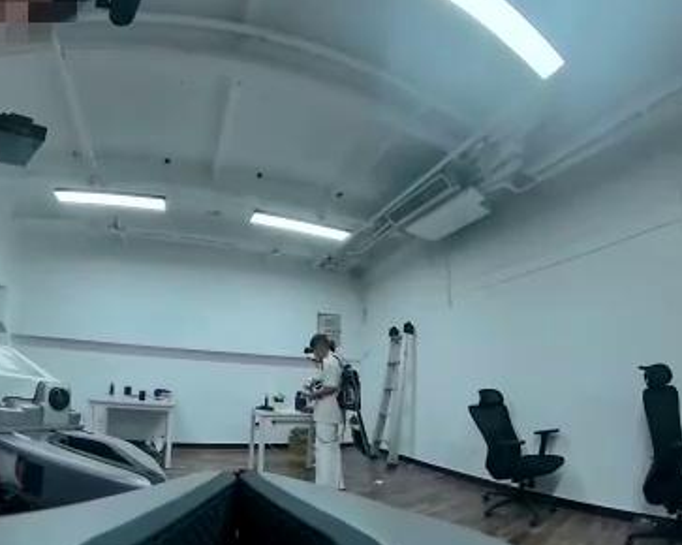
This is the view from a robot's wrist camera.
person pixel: (329,412)
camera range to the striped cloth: Can't see any striped cloth
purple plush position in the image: No purple plush in view
